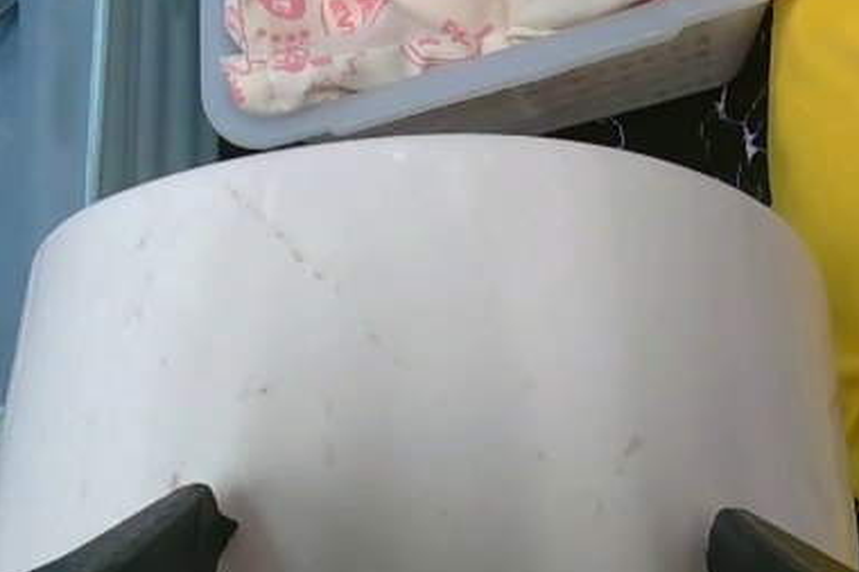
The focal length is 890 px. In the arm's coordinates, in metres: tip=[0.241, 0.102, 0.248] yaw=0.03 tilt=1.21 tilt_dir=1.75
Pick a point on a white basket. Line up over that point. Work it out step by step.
White basket: at (688, 55)
Going straight down, the gripper lands at: (464, 531)
Gap right in the picture ≈ 0.031 m
Gap up in the picture ≈ 0.230 m
Picture right, in the arm's axes = (cos(yaw), sin(yaw)) = (cos(0.03), sin(0.03)) = (1.000, 0.030)
Picture up, in the arm's axes = (-sin(yaw), cos(yaw)) = (-0.030, 1.000)
Move = gap right × picture right + gap up × picture up = 0.031 × (1.000, 0.030) + 0.230 × (-0.030, 1.000) = (0.024, 0.231) m
New position = tip + move = (0.241, 0.102) + (0.024, 0.231) = (0.265, 0.333) m
Distance to move = √(0.024² + 0.231²) = 0.232 m
Lined up to begin with (within 0.02 m)? 0.232 ≥ 0.02, so no
